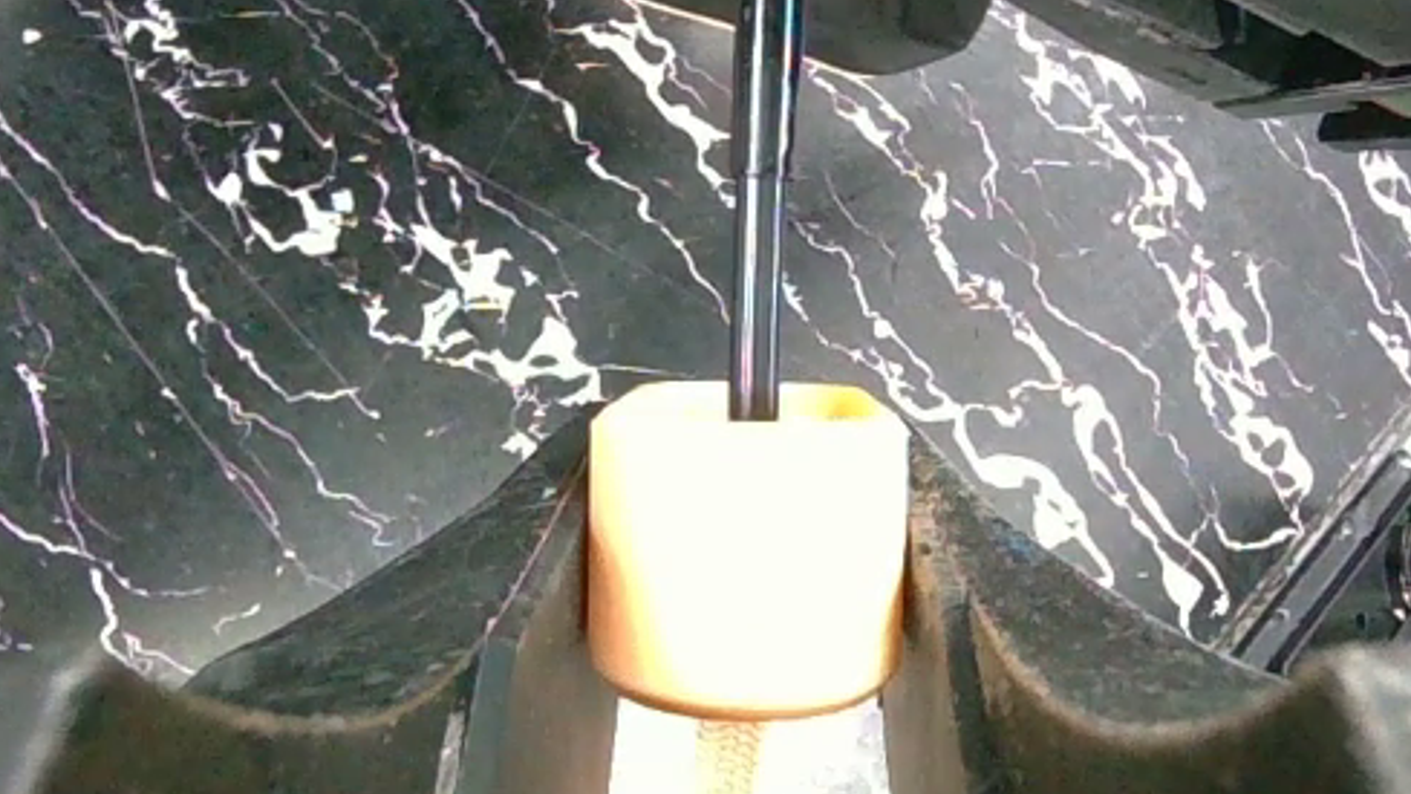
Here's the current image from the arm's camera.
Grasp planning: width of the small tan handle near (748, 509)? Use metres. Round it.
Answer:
~0.03 m
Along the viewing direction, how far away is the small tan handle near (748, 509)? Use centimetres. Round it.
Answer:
~11 cm
